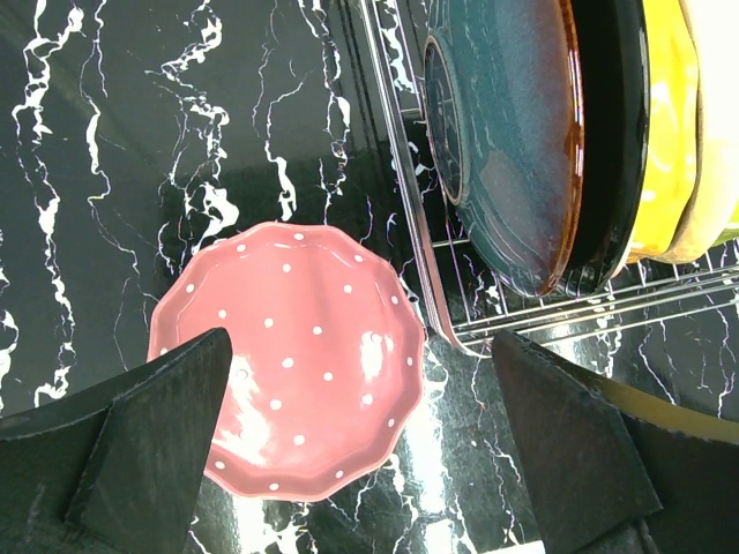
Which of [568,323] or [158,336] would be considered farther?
[568,323]

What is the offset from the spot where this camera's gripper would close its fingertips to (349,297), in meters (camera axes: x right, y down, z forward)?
(-0.015, -0.007, 0.191)

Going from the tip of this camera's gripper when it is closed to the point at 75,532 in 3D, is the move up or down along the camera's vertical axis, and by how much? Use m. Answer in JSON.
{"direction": "down", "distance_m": 0.021}

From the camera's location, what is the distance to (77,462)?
6.8cm

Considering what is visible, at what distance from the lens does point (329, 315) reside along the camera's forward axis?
33.8 cm

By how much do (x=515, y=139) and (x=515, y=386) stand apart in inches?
4.09

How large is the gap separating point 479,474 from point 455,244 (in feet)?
0.597

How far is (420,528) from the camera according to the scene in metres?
0.336

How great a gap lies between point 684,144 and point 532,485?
0.172m

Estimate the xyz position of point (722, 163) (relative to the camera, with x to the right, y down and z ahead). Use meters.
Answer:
(0.155, -0.052, 0.197)

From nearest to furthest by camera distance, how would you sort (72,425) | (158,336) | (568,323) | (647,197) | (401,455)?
(72,425)
(647,197)
(158,336)
(401,455)
(568,323)

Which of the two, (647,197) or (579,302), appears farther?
(579,302)

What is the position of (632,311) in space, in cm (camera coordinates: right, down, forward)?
(22.1, 2.5, 37.8)

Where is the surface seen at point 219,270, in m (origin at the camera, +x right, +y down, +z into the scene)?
(-0.110, -0.008, 0.329)

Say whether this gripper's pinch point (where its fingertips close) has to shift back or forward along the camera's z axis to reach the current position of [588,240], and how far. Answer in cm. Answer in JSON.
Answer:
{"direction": "forward", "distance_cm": 4.9}

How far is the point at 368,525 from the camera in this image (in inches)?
13.07

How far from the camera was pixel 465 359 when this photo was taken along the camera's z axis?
35.7cm

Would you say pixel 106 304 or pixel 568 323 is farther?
pixel 568 323

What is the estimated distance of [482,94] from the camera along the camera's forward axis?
190mm

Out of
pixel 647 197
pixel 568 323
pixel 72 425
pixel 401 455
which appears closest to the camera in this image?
pixel 72 425

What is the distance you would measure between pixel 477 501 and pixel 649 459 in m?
0.311

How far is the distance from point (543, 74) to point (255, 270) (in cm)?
23.7

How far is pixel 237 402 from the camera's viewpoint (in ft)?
1.060

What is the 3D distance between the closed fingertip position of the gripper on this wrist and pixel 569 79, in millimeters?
114

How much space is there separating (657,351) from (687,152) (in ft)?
0.767

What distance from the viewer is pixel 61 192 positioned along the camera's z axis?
1.106 ft

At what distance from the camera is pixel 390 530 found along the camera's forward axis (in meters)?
0.333
